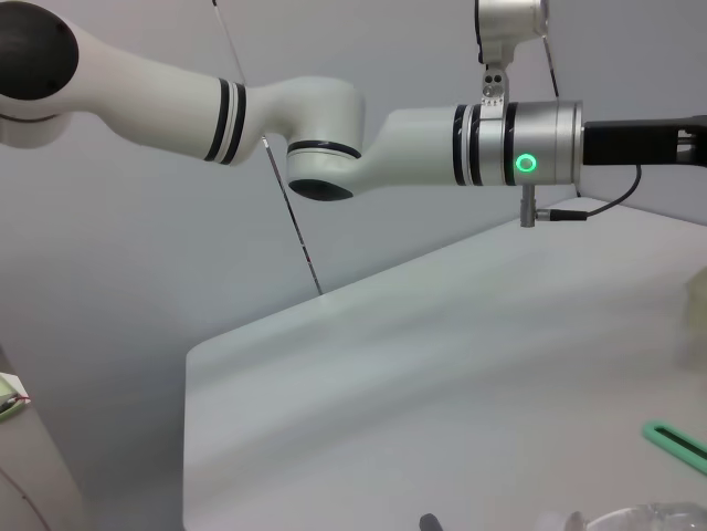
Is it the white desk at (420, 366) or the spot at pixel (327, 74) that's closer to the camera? The white desk at (420, 366) is closer.
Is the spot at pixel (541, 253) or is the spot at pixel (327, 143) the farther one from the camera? The spot at pixel (541, 253) is further away.
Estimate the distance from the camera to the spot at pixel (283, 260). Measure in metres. It's roughly 0.903m from the lens.
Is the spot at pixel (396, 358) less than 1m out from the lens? yes
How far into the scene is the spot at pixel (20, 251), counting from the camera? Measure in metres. Roughly 0.803m.
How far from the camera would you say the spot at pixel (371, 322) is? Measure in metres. The spot at pixel (371, 322) sits about 0.774m away.
